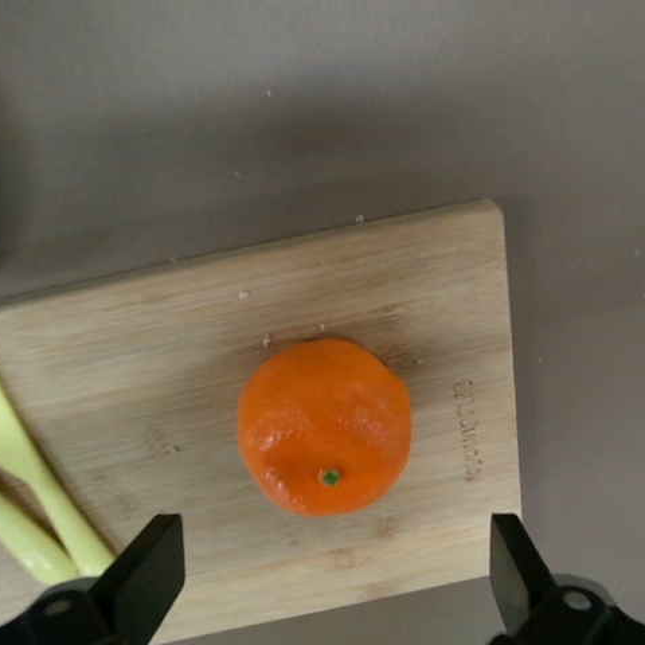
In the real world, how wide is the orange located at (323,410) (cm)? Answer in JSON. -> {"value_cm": 6.8}
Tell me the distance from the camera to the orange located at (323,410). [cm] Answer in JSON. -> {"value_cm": 19.4}
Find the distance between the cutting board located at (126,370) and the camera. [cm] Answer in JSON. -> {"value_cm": 23.3}
